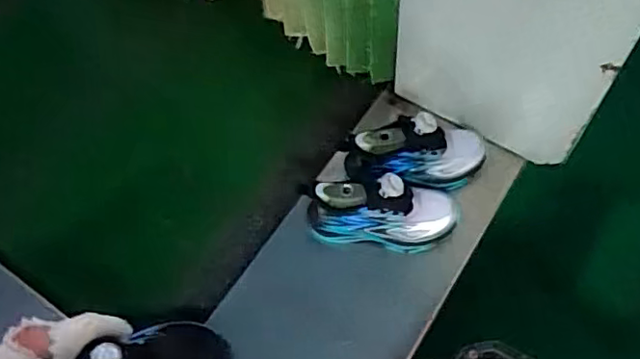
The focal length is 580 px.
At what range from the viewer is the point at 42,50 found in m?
1.150

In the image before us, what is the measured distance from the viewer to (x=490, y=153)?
32.42 inches

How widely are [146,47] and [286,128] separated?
0.327 metres

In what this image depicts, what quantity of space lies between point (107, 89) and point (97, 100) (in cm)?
2.8

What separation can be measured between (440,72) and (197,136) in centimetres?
53.0

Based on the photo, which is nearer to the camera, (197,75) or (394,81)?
(394,81)

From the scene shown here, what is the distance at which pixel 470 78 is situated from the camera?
0.766m

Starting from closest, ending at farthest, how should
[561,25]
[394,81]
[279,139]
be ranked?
[561,25]
[394,81]
[279,139]

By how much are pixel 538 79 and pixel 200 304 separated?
51.8 centimetres

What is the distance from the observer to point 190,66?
1.083 meters

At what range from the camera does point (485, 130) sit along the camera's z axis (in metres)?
0.824

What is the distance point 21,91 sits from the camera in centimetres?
113.5

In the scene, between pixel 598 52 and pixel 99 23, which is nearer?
pixel 598 52

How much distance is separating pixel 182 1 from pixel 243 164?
12.33 inches

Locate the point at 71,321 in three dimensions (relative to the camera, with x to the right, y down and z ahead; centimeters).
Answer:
(-26.8, 15.3, 63.9)

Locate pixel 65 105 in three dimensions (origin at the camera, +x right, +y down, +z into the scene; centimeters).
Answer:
(-49.7, -14.5, 113.6)

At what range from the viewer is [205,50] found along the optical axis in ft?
3.447

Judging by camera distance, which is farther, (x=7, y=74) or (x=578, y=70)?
(x=7, y=74)

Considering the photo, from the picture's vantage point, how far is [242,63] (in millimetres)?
1020

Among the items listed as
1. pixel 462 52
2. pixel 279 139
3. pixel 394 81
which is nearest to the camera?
pixel 462 52

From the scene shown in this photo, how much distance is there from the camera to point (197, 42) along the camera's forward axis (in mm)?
1052

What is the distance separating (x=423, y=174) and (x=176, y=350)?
1.278 feet

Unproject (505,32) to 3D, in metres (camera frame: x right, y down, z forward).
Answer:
(0.214, -0.170, 0.659)
